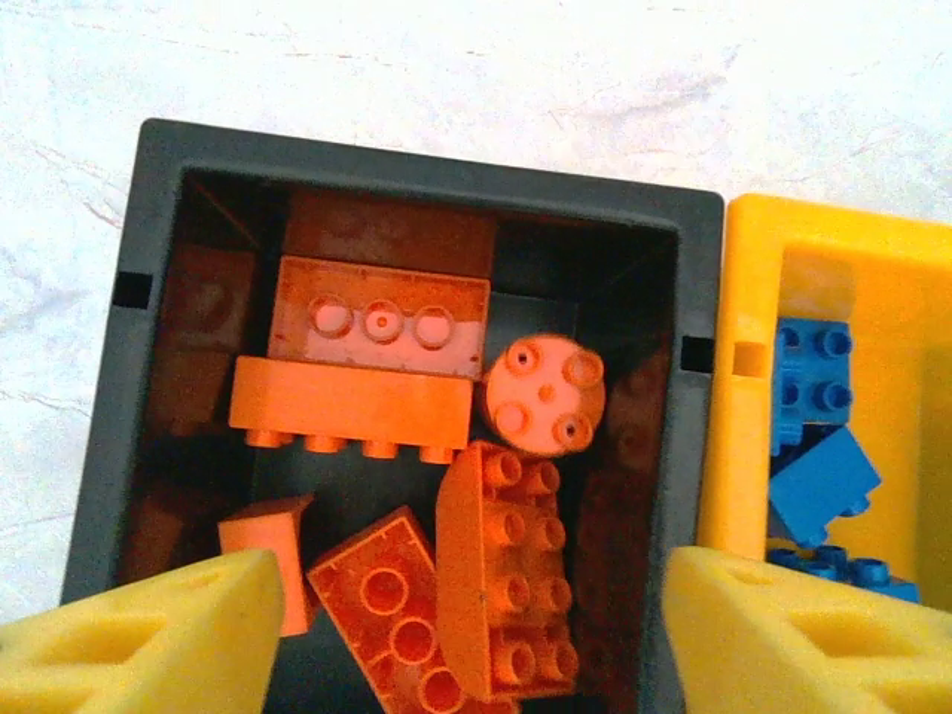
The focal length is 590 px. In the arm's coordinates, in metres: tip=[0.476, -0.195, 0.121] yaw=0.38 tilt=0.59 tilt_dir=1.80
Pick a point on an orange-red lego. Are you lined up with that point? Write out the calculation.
Orange-red lego: at (503, 594)
Where the gripper would land: (448, 523)
Error right in the image ≈ 0.012 m
Error up in the image ≈ -0.016 m
Image right, in the arm's axes = (cos(yaw), sin(yaw)) = (cos(0.38), sin(0.38)) = (0.929, 0.371)
Image up, in the arm's axes = (-sin(yaw), cos(yaw)) = (-0.371, 0.929)
Move = error right * image right + error up * image up = 0.012 * (0.929, 0.371) + (-0.016) * (-0.371, 0.929) = (0.017, -0.010) m
New position = tip + move = (0.476, -0.195) + (0.017, -0.010) = (0.493, -0.205) m
Length of the move = sqrt(0.017^2 + (-0.010)^2) = 0.01972 m
Lined up (within 0.02 m)? 0.01972 < 0.02, so yes
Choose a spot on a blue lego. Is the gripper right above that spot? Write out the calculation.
Blue lego: at (827, 484)
Where the gripper would land: (448, 523)
Error right in the image ≈ 0.106 m
Error up in the image ≈ 0.008 m
Image right, in the arm's axes = (cos(yaw), sin(yaw)) = (cos(0.38), sin(0.38)) = (0.929, 0.371)
Image up, in the arm's axes = (-sin(yaw), cos(yaw)) = (-0.371, 0.929)
Move = error right * image right + error up * image up = 0.106 * (0.929, 0.371) + 0.008 * (-0.371, 0.929) = (0.096, 0.047) m
New position = tip + move = (0.476, -0.195) + (0.096, 0.047) = (0.572, -0.148) m
Length of the move = sqrt(0.096^2 + 0.047^2) = 0.107 m
Lined up (within 0.02 m)? 0.107 >= 0.02, so no
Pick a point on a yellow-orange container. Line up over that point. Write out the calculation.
Yellow-orange container: at (814, 261)
Where the gripper would land: (448, 523)
Error right in the image ≈ 0.077 m
Error up in the image ≈ 0.060 m
Image right, in the arm's axes = (cos(yaw), sin(yaw)) = (cos(0.38), sin(0.38)) = (0.929, 0.371)
Image up, in the arm's axes = (-sin(yaw), cos(yaw)) = (-0.371, 0.929)
Move = error right * image right + error up * image up = 0.077 * (0.929, 0.371) + 0.060 * (-0.371, 0.929) = (0.049, 0.084) m
New position = tip + move = (0.476, -0.195) + (0.049, 0.084) = (0.525, -0.111) m
Length of the move = sqrt(0.049^2 + 0.084^2) = 0.097 m
Lined up before the move (within 0.02 m)? 0.097 >= 0.02, so no
